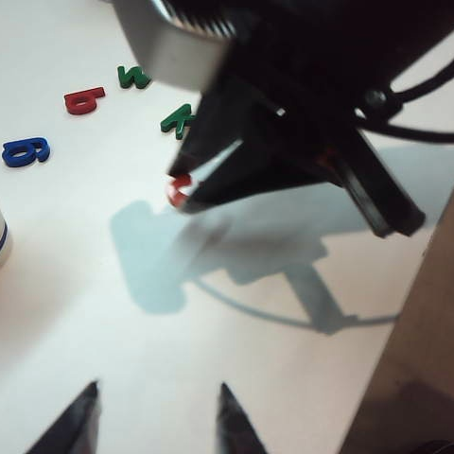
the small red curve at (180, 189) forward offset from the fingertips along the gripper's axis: 159 mm.
